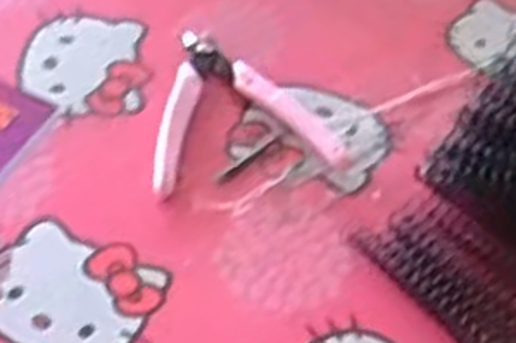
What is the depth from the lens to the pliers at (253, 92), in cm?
58.4
